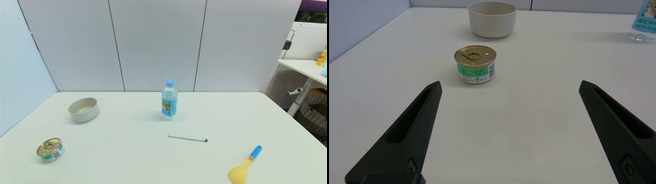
Prompt: How far back from the lens is the beige bowl @ [492, 19]?
Response: Approx. 37.5 cm

Prompt: Please tell me the depth of the spot at pixel [613, 91] as seen from the camera.
Response: Approx. 27.6 cm

Prompt: Would the tin @ [475, 64] be farther from the viewpoint than the spot at pixel [368, 41]? Reply YES or NO.
Response: NO

Prompt: For the log: distance between the beige bowl @ [492, 19] and the tin @ [475, 64]?
Response: Approx. 15.2 cm

Prompt: Find the difference in distance from the camera, the spot at pixel [412, 54] versus the spot at pixel [579, 106].
Response: Approx. 11.6 cm

Prompt: Estimate the distance from the camera to the spot at pixel [565, 111].
Response: Approx. 24.5 cm

Prompt: Can you tell if the spot at pixel [501, 146] is more than 14 cm away from the camera? Reply YES or NO.
Response: YES

